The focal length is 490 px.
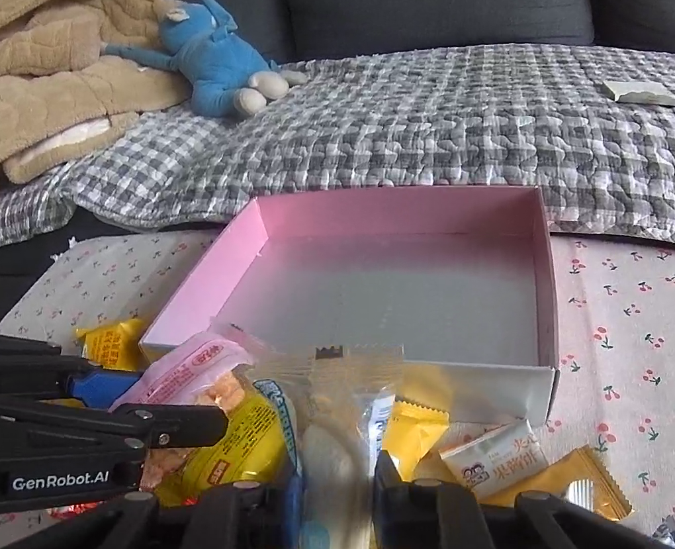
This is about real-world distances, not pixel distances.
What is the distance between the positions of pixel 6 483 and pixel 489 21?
89.5cm

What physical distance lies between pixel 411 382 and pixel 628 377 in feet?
0.459

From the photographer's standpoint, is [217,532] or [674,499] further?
[674,499]

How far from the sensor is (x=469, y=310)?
334 mm

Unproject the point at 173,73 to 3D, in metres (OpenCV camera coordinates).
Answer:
(-0.307, -0.394, 0.854)

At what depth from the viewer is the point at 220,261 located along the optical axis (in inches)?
15.66

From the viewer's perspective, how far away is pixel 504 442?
0.230 meters

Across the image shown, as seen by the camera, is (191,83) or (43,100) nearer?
(43,100)

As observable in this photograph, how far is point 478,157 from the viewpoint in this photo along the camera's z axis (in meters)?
0.416

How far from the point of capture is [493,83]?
562 mm

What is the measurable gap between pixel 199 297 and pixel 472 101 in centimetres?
34.9

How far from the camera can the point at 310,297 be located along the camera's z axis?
0.384 meters

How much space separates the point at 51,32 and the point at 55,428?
943 mm

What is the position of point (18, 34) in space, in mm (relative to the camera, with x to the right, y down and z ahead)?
(-624, -510, 746)

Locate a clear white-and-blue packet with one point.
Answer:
(333, 482)

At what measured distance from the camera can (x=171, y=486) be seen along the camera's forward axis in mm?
238

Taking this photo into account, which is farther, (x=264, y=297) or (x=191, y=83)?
(x=191, y=83)

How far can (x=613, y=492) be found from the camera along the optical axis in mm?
187
